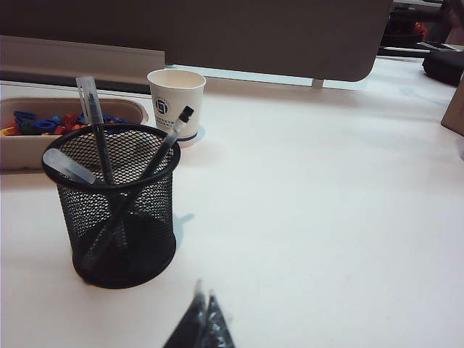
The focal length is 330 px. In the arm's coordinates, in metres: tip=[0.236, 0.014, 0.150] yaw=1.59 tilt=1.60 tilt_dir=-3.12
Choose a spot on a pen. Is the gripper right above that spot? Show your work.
Pen: pixel (163, 150)
Spot straight below the gripper: below the image
Gap right in the image ≈ -0.045 m
Gap up in the image ≈ 0.152 m
Image right, in the arm's axes = (cos(yaw), sin(yaw)) = (cos(1.59), sin(1.59)) = (-0.019, 1.000)
Image up, in the arm's axes = (-sin(yaw), cos(yaw)) = (-1.000, -0.019)
Move = gap right × image right + gap up × image up = -0.045 × (-0.019, 1.000) + 0.152 × (-1.000, -0.019) = (-0.151, -0.048) m
Goal = tip + move = (0.236, 0.014) + (-0.151, -0.048) = (0.085, -0.034) m
Distance to move = √((-0.151)² + (-0.048)²) = 0.158 m
Lined up (within 0.02 m)? 0.158 ≥ 0.02, so no
